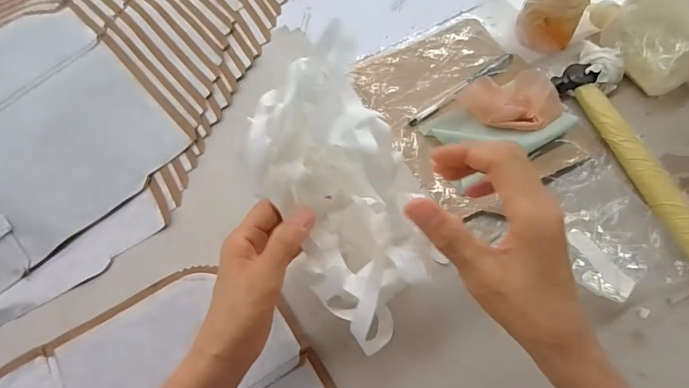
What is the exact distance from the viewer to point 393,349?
1.223 ft

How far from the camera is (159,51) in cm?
52.0

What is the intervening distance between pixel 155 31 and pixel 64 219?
0.252m

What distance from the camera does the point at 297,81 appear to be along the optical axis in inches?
11.57

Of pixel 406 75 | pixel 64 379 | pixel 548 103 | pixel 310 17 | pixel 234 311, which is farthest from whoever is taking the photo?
pixel 310 17

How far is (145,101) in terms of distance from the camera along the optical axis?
48.6 cm

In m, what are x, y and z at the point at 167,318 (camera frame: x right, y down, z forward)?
(-0.165, 0.116, 0.402)

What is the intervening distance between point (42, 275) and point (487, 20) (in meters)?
0.571

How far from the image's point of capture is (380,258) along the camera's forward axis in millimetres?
313

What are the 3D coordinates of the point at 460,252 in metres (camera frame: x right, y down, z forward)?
(0.063, 0.032, 0.234)

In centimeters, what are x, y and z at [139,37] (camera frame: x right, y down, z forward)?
(-24.9, -19.0, 52.4)

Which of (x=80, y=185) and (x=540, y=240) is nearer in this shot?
(x=540, y=240)

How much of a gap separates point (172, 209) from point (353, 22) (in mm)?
319

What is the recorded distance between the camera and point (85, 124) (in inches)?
18.59

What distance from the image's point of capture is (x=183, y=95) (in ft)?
1.626

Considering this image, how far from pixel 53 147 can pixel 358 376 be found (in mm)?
394

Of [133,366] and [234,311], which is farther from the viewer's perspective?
[133,366]

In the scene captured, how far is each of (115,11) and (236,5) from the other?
0.487 ft

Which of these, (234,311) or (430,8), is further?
(430,8)

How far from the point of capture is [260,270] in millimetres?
283

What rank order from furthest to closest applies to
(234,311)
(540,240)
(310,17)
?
(310,17)
(234,311)
(540,240)

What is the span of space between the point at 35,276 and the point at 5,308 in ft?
0.127

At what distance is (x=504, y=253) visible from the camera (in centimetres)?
23.6
